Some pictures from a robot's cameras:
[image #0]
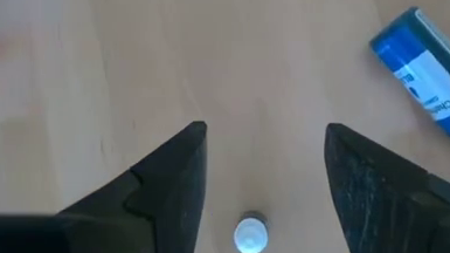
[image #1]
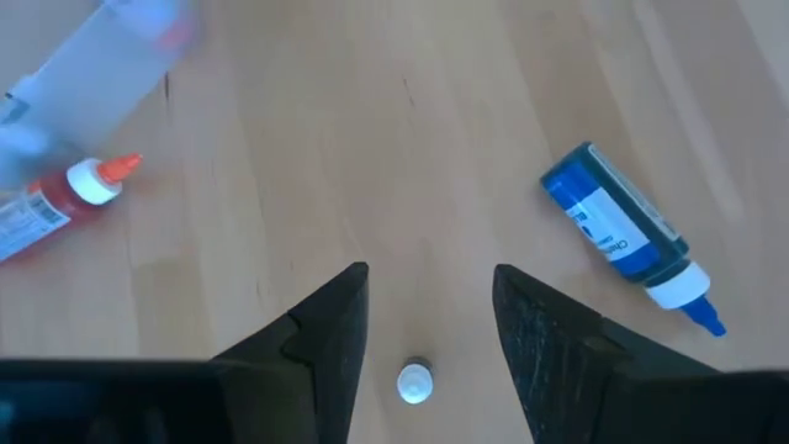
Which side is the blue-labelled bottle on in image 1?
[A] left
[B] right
[B] right
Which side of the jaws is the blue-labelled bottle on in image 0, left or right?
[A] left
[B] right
[B] right
